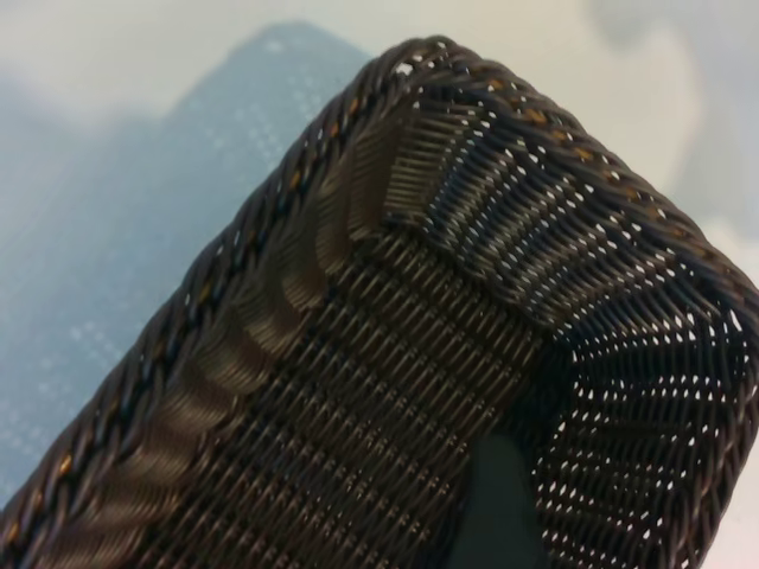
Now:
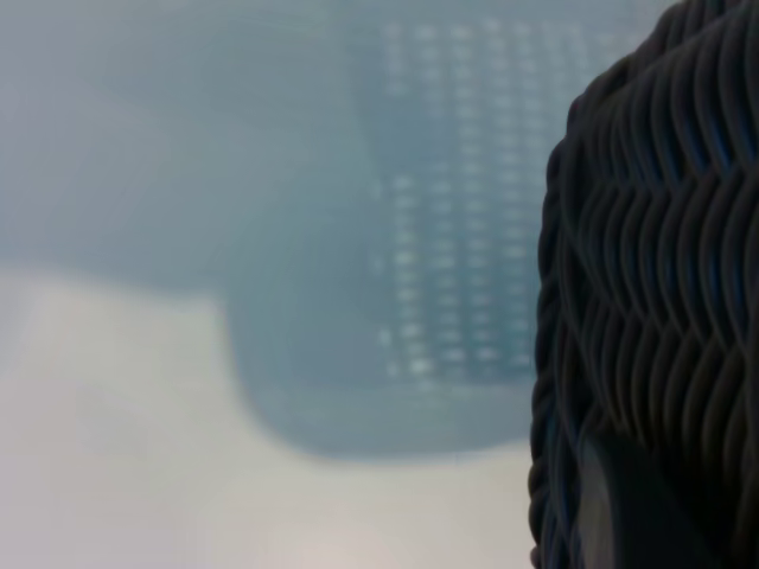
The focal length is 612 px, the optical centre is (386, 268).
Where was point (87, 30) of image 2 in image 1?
out of view
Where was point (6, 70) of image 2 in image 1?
out of view
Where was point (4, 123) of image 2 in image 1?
out of view
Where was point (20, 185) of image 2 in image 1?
out of view
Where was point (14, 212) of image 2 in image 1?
out of view
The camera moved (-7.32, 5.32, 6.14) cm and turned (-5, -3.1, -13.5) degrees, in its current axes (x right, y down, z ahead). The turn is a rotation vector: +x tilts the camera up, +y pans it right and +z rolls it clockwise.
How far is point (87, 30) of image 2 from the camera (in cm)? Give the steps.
Same point in image 1: out of view, so can't triangulate
Depth by eye ≈ 24.4 cm
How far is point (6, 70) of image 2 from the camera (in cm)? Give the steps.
Same point in image 1: out of view, so can't triangulate
Depth by eye ≈ 24.0 cm
